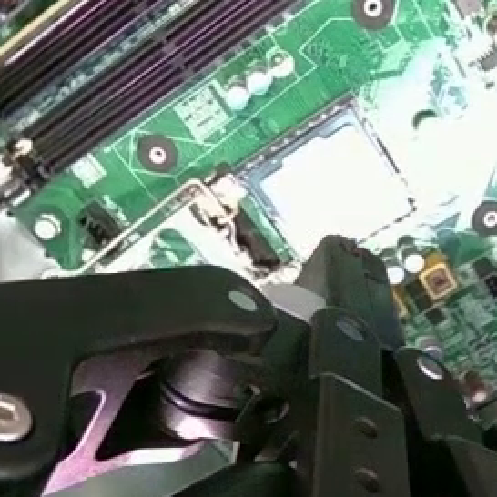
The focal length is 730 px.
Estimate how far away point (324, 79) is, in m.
0.209
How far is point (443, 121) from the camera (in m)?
0.216
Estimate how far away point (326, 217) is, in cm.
22.5
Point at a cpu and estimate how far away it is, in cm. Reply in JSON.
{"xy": [328, 177], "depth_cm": 21.9}
